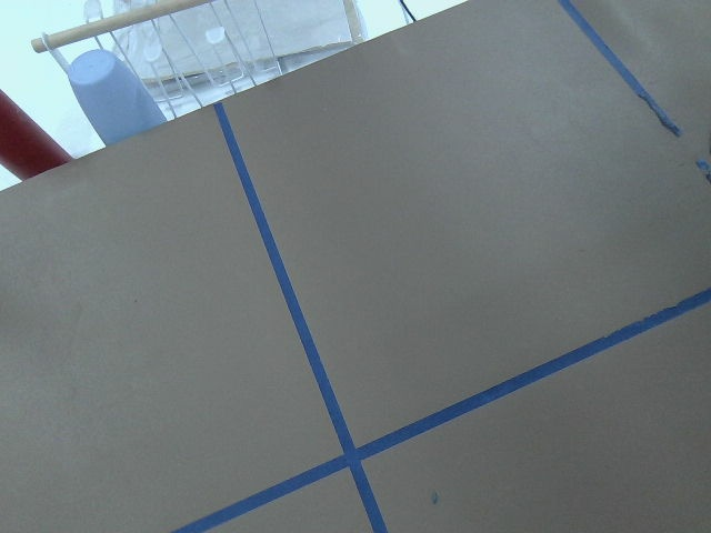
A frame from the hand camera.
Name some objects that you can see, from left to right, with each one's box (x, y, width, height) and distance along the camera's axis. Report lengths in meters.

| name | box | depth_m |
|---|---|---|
| red cylinder | [0, 91, 72, 89] | 0.577 |
| wooden rod | [31, 0, 182, 53] | 0.546 |
| light blue plastic cup | [68, 50, 98, 95] | 0.561 |

